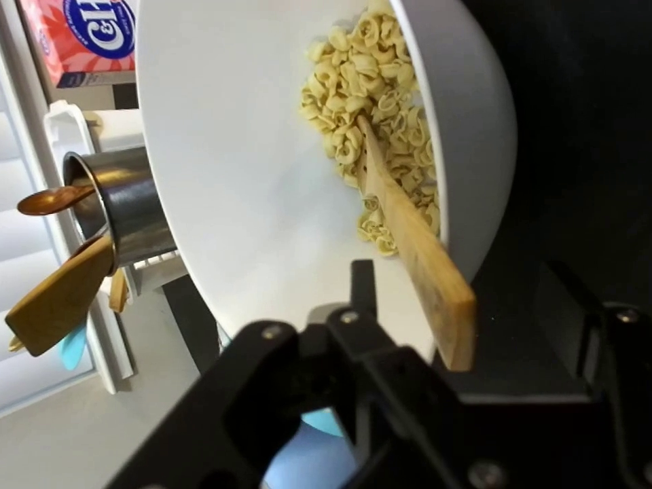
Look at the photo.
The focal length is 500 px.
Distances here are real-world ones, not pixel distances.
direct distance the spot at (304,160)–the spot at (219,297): 13 cm
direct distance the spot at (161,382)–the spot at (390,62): 87 cm
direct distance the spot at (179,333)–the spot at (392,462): 102 cm
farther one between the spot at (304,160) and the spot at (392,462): the spot at (304,160)
